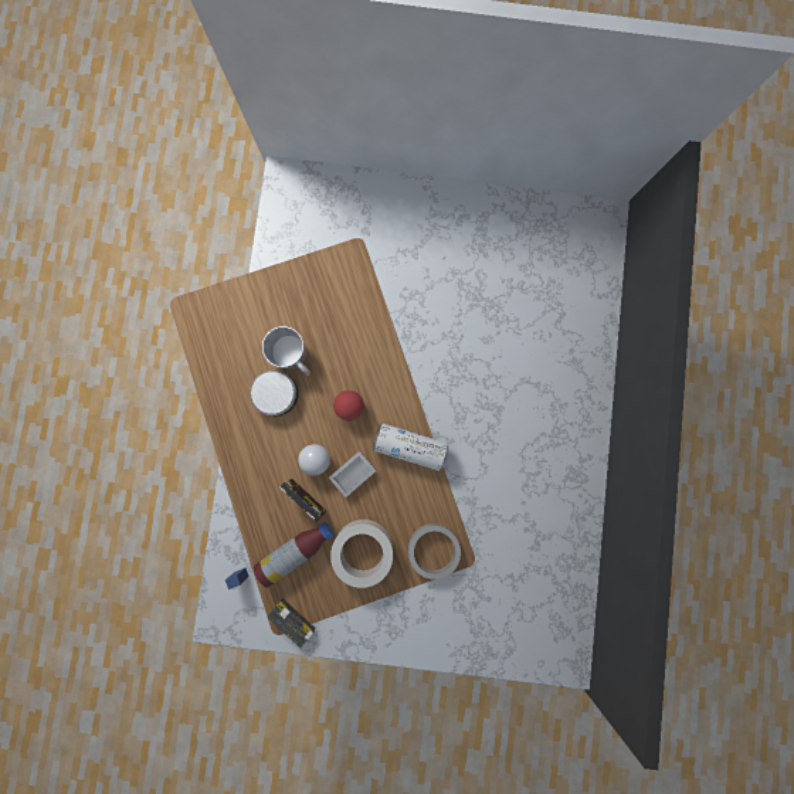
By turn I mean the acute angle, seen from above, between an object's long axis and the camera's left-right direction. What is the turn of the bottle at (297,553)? 35°
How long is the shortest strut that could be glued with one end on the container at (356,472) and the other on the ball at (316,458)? 0.014 m
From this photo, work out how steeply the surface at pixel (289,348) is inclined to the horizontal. 0°
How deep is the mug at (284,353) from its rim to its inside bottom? 0.053 m
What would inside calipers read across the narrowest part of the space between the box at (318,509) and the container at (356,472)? 0.045 m
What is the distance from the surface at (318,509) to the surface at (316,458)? 0.091 m
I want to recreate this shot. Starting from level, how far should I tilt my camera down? 85°
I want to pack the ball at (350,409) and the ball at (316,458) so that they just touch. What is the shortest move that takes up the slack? 0.061 m
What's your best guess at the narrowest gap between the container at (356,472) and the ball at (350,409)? 0.058 m
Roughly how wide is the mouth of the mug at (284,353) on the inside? 0.071 m
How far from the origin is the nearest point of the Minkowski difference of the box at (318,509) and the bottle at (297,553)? 0.009 m
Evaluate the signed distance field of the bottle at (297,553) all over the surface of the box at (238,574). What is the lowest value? 0.024 m
